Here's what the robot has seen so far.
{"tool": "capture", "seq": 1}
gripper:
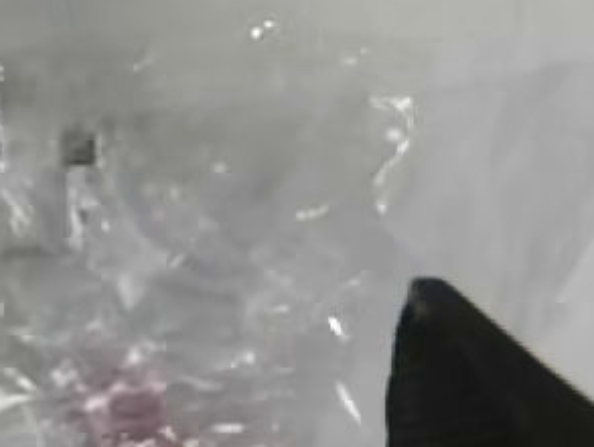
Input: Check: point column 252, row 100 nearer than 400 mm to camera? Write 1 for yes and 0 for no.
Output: 1
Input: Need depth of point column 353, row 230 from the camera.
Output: Around 189 mm.
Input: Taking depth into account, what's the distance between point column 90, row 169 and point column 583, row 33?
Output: Around 105 mm.
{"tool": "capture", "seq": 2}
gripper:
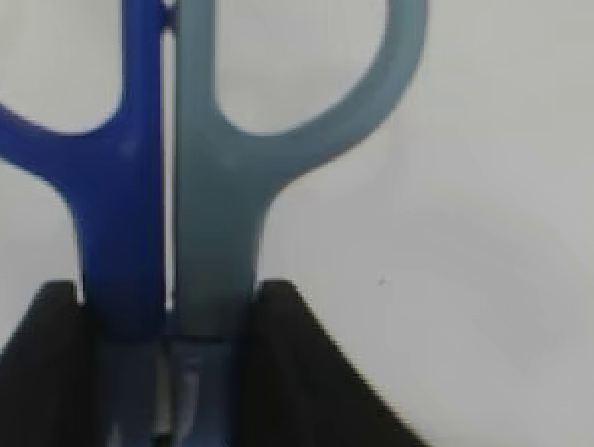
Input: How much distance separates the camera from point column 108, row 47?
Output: Around 209 mm.
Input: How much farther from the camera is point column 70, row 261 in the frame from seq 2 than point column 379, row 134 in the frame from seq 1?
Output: 36 mm.
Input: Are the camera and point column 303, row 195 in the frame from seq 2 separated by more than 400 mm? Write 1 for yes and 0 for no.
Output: 0
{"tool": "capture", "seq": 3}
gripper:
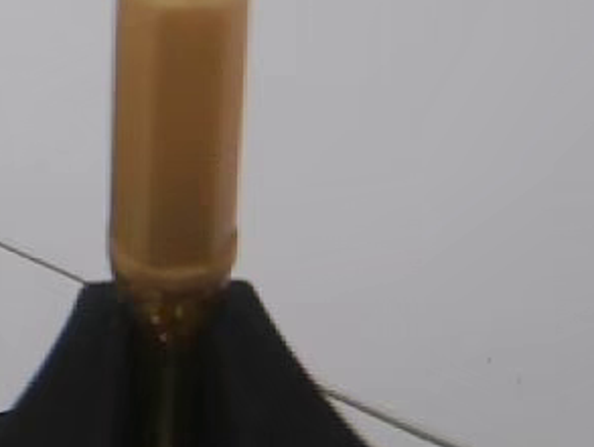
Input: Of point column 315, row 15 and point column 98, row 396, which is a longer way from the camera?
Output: Point column 315, row 15.
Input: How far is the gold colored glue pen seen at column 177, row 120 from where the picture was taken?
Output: Around 94 mm.
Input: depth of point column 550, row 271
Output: Around 365 mm.
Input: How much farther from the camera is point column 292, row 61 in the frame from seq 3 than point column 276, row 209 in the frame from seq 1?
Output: 253 mm.
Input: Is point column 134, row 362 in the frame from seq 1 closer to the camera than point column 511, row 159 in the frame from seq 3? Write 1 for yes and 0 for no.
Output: 1
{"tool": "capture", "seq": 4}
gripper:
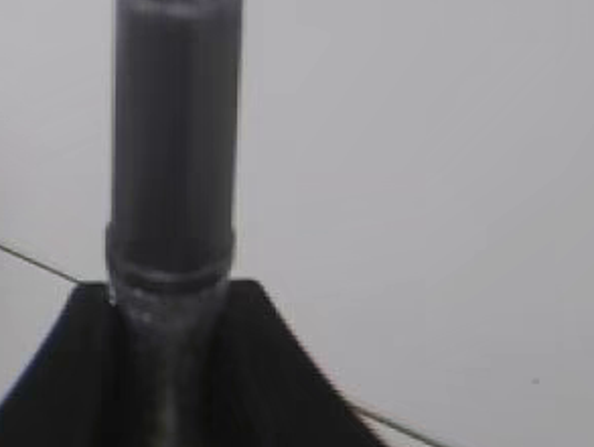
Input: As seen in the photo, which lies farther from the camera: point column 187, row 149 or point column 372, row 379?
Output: Point column 372, row 379.
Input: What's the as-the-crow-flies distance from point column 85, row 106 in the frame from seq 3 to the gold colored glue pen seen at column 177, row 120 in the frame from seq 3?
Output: Around 313 mm.
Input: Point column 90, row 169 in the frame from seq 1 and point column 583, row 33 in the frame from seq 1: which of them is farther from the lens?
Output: Point column 583, row 33 in the frame from seq 1.
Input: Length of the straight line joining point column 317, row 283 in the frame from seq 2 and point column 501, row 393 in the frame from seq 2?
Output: Around 47 mm.
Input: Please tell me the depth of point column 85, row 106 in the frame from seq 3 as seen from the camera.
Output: Around 396 mm.
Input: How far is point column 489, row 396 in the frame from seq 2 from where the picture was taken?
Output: Around 235 mm.
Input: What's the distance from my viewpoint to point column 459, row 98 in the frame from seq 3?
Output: Around 427 mm.
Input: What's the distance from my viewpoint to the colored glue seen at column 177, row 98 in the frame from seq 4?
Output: Around 91 mm.
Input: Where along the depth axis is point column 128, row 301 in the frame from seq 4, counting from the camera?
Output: Around 105 mm.
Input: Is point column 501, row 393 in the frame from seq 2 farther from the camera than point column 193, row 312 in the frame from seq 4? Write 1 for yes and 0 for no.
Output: 1
